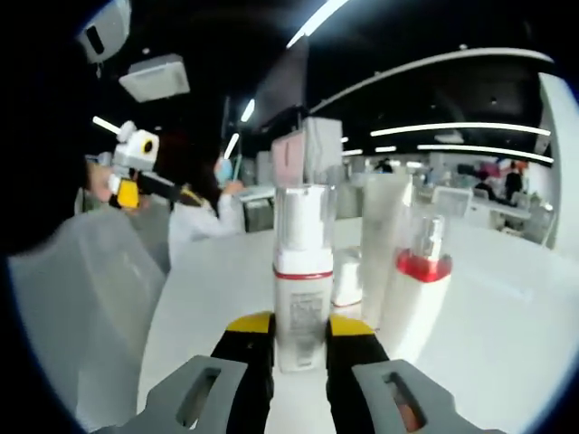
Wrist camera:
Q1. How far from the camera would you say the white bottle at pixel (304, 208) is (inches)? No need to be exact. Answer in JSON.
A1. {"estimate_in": 3}

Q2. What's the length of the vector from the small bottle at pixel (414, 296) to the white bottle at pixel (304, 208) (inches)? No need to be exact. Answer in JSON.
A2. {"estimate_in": 4}

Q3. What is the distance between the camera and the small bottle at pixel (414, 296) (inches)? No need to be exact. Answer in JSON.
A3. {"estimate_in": 4}

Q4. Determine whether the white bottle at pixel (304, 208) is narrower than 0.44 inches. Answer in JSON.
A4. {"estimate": false}

